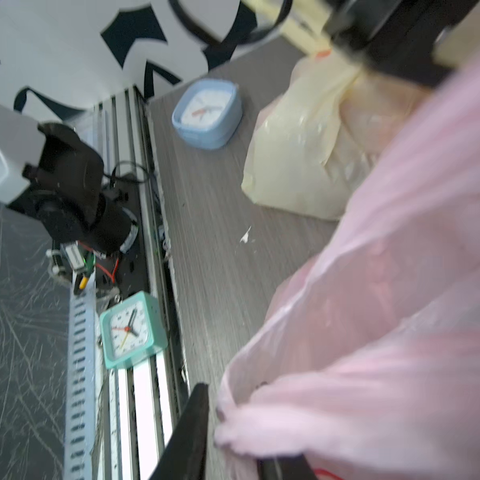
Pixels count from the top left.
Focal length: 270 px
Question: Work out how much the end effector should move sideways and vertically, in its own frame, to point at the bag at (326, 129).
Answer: Right 68 mm, up 66 mm

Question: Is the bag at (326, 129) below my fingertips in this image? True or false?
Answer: False

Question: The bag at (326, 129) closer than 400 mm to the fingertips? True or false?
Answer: True

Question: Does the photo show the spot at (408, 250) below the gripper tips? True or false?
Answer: False

